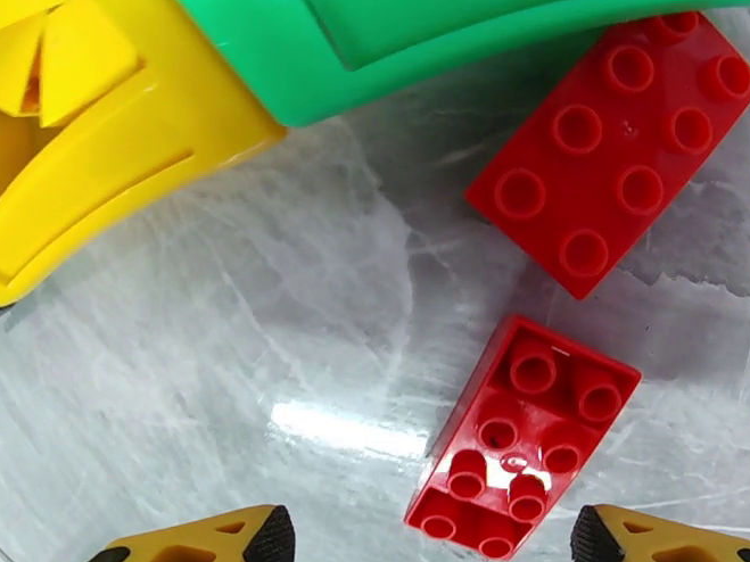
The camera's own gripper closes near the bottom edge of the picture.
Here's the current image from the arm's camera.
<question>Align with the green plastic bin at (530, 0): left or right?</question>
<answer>right</answer>
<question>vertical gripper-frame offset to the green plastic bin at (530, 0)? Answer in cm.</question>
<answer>9.6cm up</answer>
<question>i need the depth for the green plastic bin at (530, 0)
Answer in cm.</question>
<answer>6.3cm</answer>
